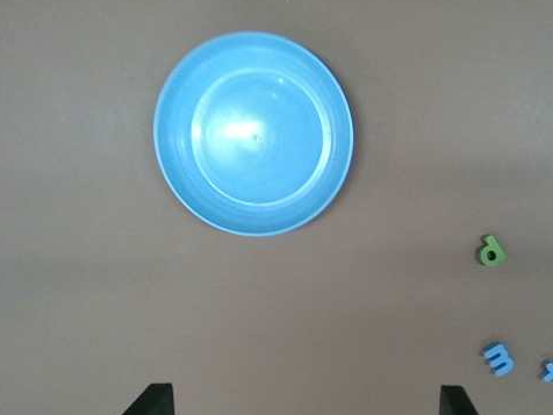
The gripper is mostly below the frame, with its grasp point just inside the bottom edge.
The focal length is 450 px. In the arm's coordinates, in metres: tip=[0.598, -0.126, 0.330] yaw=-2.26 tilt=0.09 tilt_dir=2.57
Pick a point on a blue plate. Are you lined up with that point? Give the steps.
Blue plate: pixel (252, 127)
Going straight down, the gripper lands at: (322, 243)
Error right in the picture: about -0.067 m
Error up in the picture: about 0.126 m
Picture right, in the arm's axes = (cos(yaw), sin(yaw)) = (cos(-2.26), sin(-2.26)) = (-0.636, -0.772)
Picture up, in the arm's axes = (-sin(yaw), cos(yaw)) = (0.772, -0.636)
Move = error right * picture right + error up * picture up = -0.067 * (-0.636, -0.772) + 0.126 * (0.772, -0.636) = (0.140, -0.028) m
Goal = tip + move = (0.598, -0.126) + (0.140, -0.028) = (0.738, -0.154) m
Distance to move = sqrt(0.140^2 + (-0.028)^2) = 0.143 m
Lined up (within 0.02 m)? 0.143 >= 0.02, so no
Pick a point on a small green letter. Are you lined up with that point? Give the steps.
Small green letter: pixel (492, 255)
Going straight down, the gripper lands at: (322, 243)
Error right in the picture: about 0.189 m
Error up in the picture: about -0.019 m
Picture right, in the arm's axes = (cos(yaw), sin(yaw)) = (cos(-2.26), sin(-2.26)) = (-0.636, -0.772)
Picture up, in the arm's axes = (-sin(yaw), cos(yaw)) = (0.772, -0.636)
Move = error right * picture right + error up * picture up = 0.189 * (-0.636, -0.772) + (-0.019) * (0.772, -0.636) = (-0.135, -0.134) m
Goal = tip + move = (0.598, -0.126) + (-0.135, -0.134) = (0.463, -0.260) m
Distance to move = sqrt((-0.135)^2 + (-0.134)^2) = 0.190 m
Lined up (within 0.02 m)? 0.190 >= 0.02, so no
